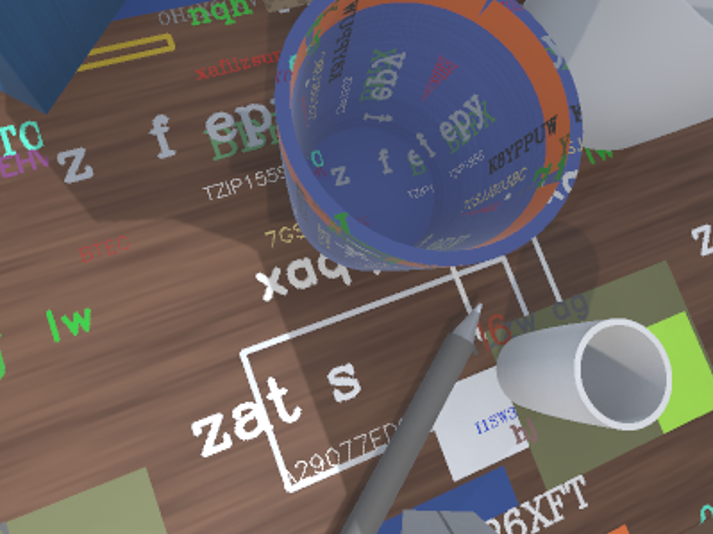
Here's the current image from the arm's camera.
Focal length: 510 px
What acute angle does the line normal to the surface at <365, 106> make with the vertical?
about 80°
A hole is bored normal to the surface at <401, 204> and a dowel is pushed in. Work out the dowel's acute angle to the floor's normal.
about 0°
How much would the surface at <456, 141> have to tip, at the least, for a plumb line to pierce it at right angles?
about 80°
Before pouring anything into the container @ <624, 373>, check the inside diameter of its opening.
about 0.029 m
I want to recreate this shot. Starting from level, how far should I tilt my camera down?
about 73°
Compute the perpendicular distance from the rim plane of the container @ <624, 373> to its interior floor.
about 0.044 m
